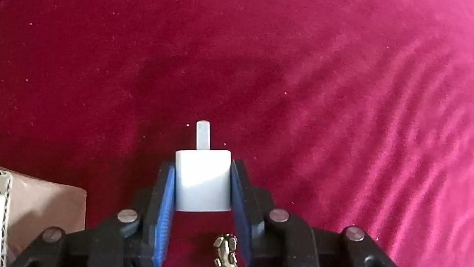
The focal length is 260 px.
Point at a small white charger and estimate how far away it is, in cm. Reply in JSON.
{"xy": [204, 181], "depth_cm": 11.4}
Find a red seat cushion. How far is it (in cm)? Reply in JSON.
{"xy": [332, 63], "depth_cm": 15.8}
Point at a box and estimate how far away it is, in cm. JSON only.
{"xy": [42, 200], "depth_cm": 9.2}
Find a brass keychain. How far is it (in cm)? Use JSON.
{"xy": [227, 253], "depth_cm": 11.6}
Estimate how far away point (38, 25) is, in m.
0.183
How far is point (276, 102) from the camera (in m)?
0.150
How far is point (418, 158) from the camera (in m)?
0.132
